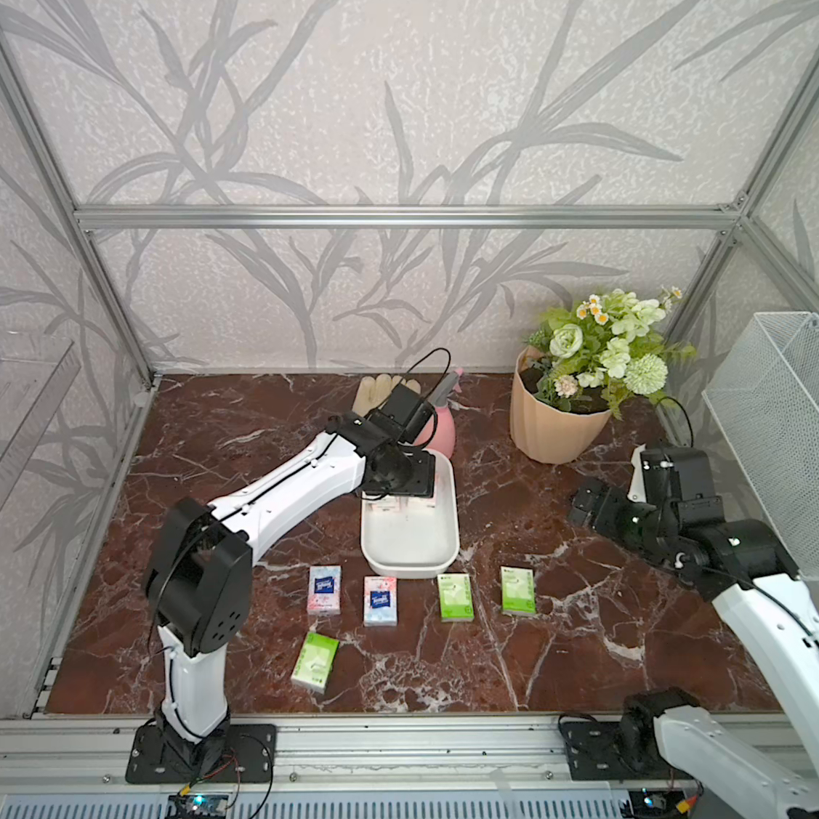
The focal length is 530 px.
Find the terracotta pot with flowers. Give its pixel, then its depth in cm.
(586, 361), 87.5 cm
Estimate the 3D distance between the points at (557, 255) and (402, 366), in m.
0.416
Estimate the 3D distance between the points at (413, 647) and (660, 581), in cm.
44.2
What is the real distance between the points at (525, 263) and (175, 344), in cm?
78.1
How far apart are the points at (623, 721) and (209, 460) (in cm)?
82.2
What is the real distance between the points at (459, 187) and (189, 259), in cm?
53.1
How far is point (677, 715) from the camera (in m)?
0.637
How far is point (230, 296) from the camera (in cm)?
111.7
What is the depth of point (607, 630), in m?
0.863
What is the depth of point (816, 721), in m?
0.422
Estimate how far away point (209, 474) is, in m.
1.060
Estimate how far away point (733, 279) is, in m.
1.015
